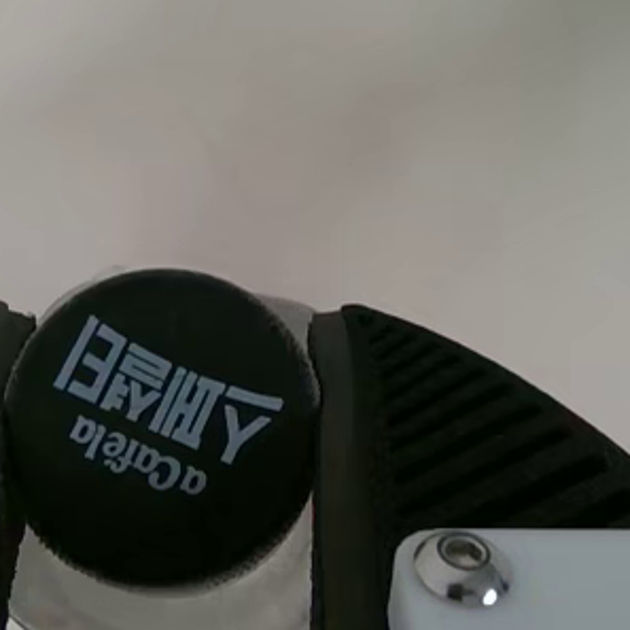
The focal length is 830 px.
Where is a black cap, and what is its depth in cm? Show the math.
Position in the image: (162, 393)
Opposite edges: (161, 270), (161, 586)
Size in pixels = 586 − 270 = 316 px
Real size ≈ 3.8 cm
Distance = focal length × real size / size in pixels = 830 × 3.8 / 316 = 10.0 cm
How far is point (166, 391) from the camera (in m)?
0.10
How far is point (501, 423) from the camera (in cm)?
9.5
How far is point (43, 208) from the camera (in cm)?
31.3
